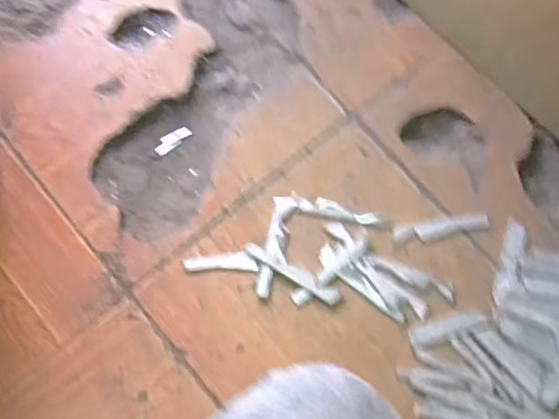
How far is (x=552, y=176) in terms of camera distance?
0.853m

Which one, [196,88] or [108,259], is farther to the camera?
[196,88]

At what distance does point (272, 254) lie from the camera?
76.7 centimetres

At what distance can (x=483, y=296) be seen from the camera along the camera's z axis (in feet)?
2.558

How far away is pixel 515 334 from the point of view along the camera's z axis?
76.6cm

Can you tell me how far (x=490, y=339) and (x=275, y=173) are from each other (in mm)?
348

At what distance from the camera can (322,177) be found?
0.809 metres

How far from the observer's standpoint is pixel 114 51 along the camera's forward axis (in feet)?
2.697

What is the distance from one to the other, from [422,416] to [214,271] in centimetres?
31.4

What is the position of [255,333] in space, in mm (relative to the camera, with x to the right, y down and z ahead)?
(-30, 156, 730)

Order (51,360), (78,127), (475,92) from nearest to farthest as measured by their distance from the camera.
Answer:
(51,360) < (78,127) < (475,92)

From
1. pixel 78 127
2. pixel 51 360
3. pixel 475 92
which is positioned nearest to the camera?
pixel 51 360

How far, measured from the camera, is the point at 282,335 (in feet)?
2.409

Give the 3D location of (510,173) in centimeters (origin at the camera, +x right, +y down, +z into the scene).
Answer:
(31.0, -4.5, 84.3)

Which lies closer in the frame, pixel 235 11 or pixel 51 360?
pixel 51 360

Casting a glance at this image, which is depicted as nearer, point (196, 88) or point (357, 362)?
point (357, 362)

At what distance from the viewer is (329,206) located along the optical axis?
79.0 centimetres

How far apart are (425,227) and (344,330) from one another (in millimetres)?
171

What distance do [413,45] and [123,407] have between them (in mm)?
621

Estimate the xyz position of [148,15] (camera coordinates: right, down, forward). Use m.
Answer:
(-0.187, -0.272, 0.847)

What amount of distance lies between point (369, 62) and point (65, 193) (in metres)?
0.454

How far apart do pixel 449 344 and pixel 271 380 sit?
0.497 meters

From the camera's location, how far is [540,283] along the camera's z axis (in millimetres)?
786
